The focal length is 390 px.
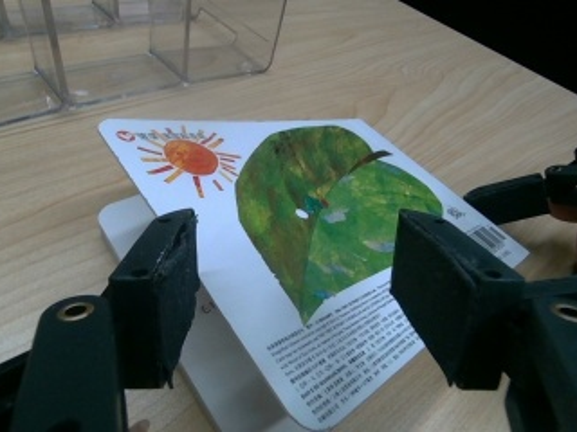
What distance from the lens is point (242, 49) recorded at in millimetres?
307

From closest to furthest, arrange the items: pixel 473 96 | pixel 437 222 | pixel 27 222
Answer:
pixel 437 222
pixel 27 222
pixel 473 96

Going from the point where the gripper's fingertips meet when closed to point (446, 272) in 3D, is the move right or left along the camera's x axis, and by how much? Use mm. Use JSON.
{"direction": "right", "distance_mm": 29}

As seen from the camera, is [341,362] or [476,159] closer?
[341,362]

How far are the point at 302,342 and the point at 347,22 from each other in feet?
1.365

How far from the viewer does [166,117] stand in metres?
0.243

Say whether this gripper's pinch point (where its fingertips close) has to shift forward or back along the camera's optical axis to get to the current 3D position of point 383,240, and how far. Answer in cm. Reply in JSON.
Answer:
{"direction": "forward", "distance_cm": 5.5}

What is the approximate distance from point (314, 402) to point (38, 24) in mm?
220

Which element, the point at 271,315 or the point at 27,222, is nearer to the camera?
the point at 271,315

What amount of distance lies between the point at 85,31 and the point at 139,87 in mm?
88

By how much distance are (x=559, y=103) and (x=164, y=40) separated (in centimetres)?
39.1

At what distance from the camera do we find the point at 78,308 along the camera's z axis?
0.064 metres

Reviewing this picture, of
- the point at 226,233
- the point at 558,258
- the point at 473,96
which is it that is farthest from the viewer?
the point at 473,96

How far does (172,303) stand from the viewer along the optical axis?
7.5 centimetres

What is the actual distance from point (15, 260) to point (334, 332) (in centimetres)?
13.6

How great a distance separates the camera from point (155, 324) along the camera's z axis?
6.8 centimetres

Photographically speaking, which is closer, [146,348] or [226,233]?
[146,348]

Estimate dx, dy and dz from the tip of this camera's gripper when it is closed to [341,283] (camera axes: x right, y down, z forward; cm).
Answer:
(1.6, 1.6, 2.1)

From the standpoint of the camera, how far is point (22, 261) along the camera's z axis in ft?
0.509

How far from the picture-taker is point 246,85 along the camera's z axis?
293mm

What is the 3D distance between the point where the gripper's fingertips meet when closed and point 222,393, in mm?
70

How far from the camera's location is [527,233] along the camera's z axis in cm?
25.5

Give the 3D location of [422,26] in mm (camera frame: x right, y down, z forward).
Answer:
(161, -231, 484)

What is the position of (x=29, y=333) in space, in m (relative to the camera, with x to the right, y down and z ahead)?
(-0.097, 0.044, 0.138)

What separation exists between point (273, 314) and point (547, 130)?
363 millimetres

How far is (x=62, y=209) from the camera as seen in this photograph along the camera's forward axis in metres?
0.178

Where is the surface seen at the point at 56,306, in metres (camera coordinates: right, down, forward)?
(-0.039, 0.015, 0.062)
